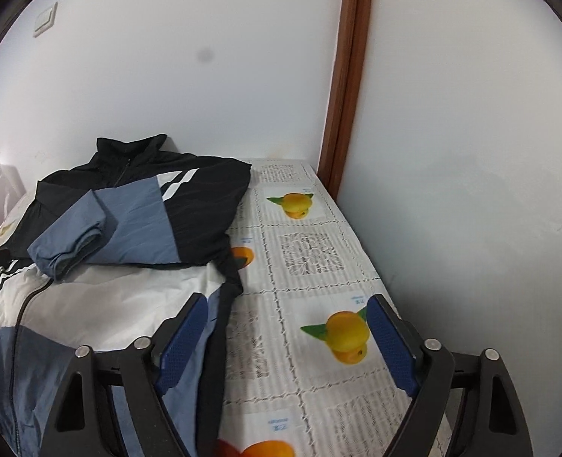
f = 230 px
Work out how far the spot at (151, 290) is from the camera's viewpoint. Give it in meters. A rough figure will do.
About 0.23 m.

Can you see a fruit-printed cloth? Write 1 for yes and 0 for no.
1

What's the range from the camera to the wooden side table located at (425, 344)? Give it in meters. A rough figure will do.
Not found.

